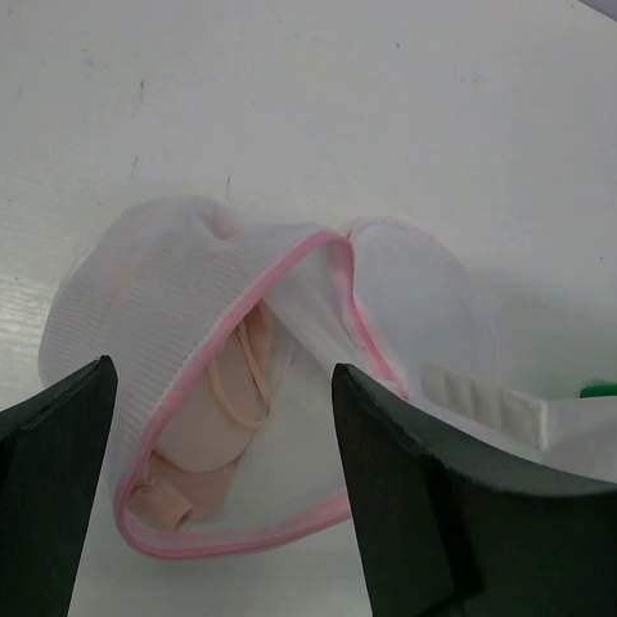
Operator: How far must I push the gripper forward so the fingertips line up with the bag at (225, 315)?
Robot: 2.6 centimetres.
